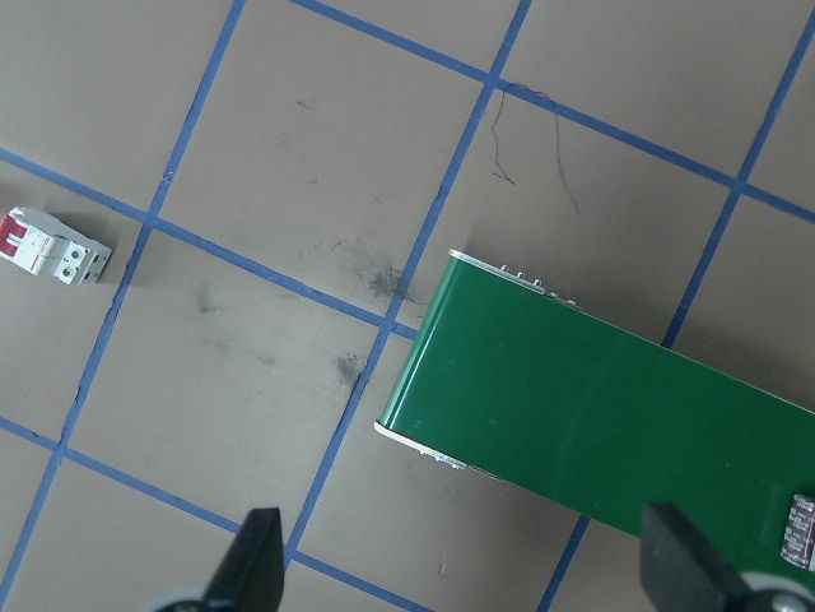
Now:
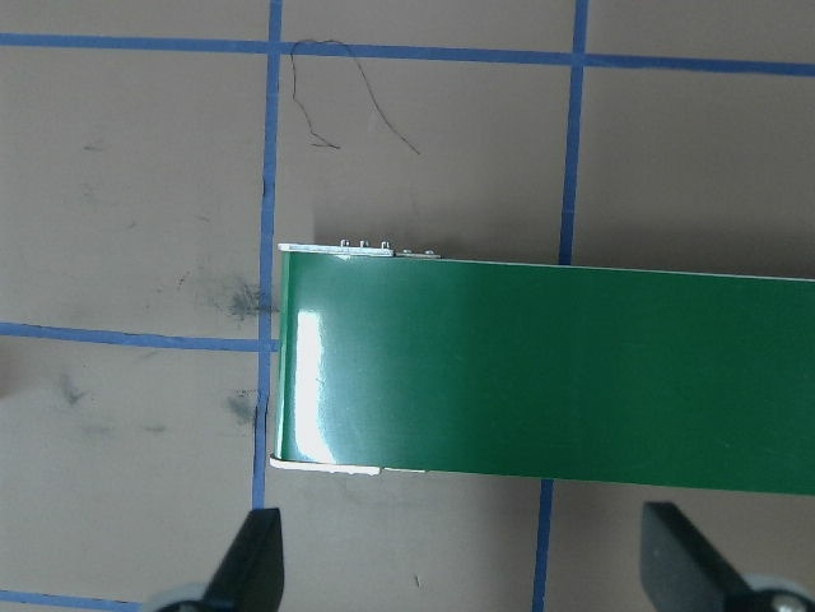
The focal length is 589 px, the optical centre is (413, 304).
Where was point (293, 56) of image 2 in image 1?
[505, 94]
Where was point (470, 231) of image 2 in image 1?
[596, 293]
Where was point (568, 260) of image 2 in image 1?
[670, 345]
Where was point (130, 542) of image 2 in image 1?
[206, 448]
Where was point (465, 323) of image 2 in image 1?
[581, 371]
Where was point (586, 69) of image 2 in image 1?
[742, 196]
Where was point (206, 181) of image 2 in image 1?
[391, 169]
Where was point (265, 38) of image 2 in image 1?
[486, 70]
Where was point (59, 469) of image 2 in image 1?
[168, 364]
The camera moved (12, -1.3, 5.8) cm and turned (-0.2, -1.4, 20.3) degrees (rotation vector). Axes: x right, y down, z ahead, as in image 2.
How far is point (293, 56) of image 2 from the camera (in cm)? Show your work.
In image 1: (505, 94)
Lens distortion: small
With the camera's turn undone = (505, 94) rotated by (0.2, 1.4, -20.3) degrees = (440, 70)
Disparity in x = 440 - 293 = 147 px
Pixels from centre = 440 - 413 = 27 px
Depth = (focal length × move right - pixels from centre × move ahead) / disparity = (589 × 12 - 27 × 5.8) / 147 = (7068 - 156.6) / 147 = 6911.4 / 147 = 47.0 cm
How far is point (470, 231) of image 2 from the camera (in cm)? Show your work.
In image 1: (596, 293)
Lens distortion: small
With the camera's turn undone = (596, 293) rotated by (0.2, 1.4, -20.3) degrees = (596, 225)
Disparity in x = 596 - 470 = 126 px
Pixels from centre = 596 - 413 = 183 px
Depth = (focal length × move right - pixels from centre × move ahead) / disparity = (589 × 12 - 183 × 5.8) / 126 = (7068 - 1061.4) / 126 = 6006.6 / 126 = 47.7 cm
